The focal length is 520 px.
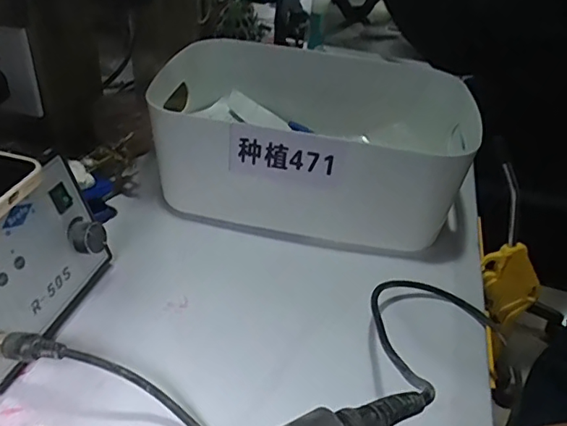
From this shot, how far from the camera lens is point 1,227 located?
34.2 cm

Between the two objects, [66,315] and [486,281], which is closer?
[66,315]

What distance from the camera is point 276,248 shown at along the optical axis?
48.0 cm

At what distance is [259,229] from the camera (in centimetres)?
49.4

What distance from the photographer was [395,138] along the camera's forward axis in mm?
606

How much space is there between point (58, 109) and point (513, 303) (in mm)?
494

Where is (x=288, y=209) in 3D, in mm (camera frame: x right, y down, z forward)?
(5, -3, 473)

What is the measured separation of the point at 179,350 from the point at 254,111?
0.32m

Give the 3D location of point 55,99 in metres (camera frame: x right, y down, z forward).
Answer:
(-0.228, -0.113, 0.520)

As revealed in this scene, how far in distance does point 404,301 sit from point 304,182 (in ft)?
0.43

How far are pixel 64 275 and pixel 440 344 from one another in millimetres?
294

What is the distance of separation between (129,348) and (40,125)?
0.844 ft

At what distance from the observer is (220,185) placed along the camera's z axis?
475 mm

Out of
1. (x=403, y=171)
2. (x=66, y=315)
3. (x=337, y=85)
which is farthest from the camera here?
(x=337, y=85)

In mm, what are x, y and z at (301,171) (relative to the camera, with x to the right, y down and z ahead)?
(15, -36, 445)

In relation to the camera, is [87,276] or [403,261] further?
[403,261]

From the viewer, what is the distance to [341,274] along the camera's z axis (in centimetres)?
46.6

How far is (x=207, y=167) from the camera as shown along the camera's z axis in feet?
1.53

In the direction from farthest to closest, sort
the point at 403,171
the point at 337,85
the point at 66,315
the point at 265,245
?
1. the point at 337,85
2. the point at 265,245
3. the point at 403,171
4. the point at 66,315

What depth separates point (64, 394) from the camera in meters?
0.35

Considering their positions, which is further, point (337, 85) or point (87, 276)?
point (337, 85)

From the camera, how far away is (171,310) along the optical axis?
0.42 meters

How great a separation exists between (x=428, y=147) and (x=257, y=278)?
0.25m
